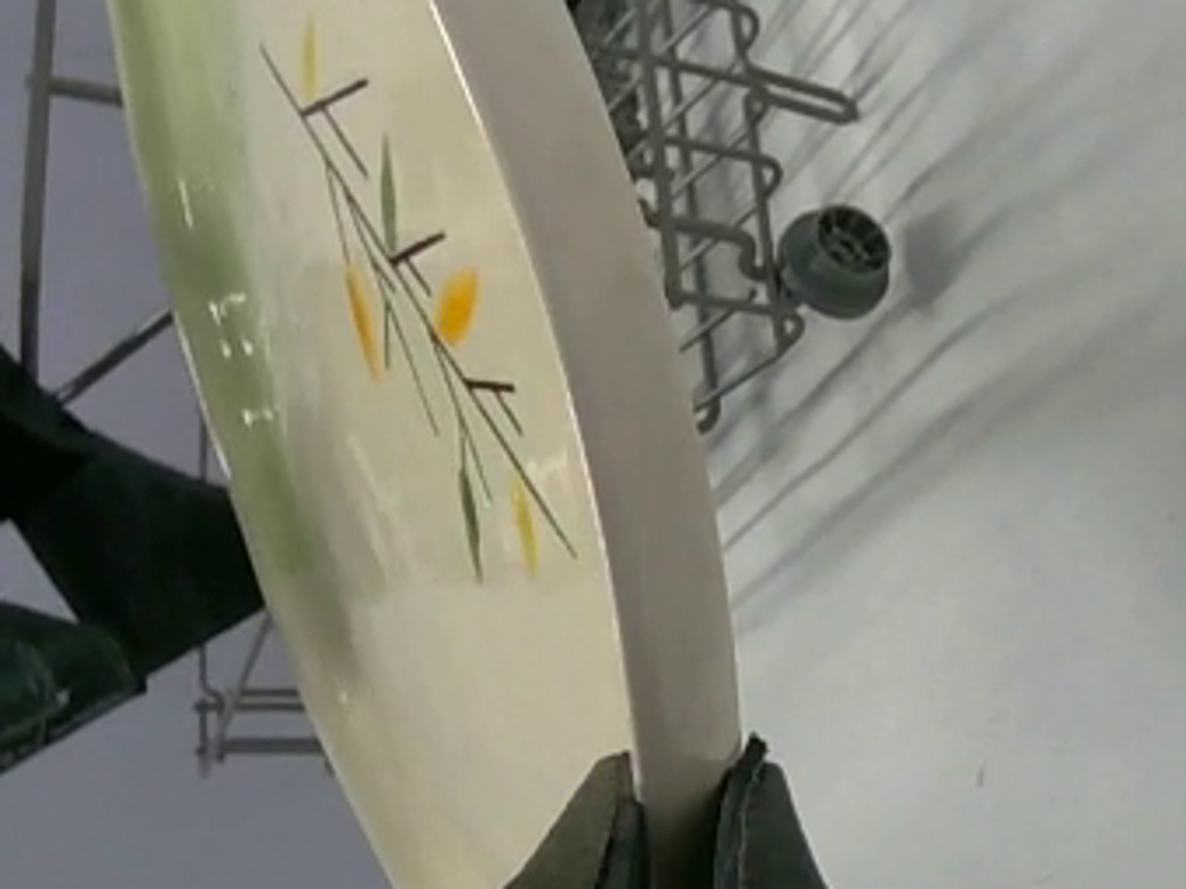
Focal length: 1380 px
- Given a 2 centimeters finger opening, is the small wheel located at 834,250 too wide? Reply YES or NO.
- YES
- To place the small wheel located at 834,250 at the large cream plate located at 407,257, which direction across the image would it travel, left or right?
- Left
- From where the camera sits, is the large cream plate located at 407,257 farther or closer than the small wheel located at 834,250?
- Closer
